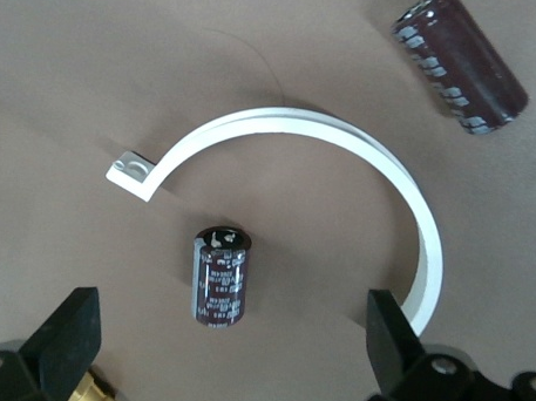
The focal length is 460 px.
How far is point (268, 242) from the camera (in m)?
0.256
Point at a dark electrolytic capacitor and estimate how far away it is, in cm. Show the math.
Pixel: (441, 36)
Endpoints: (417, 4), (503, 124)
Span in the image = sqrt((503 - 417)^2 + (124 - 4)^2) = 148 px
Actual span ≈ 6.3 cm
Depth = focal length * actual span / span in the image = 460 * 6.3 / 148 = 19.6 cm
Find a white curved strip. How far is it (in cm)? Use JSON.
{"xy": [136, 175], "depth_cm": 23.5}
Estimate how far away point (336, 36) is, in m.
0.219
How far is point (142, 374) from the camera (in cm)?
29.6
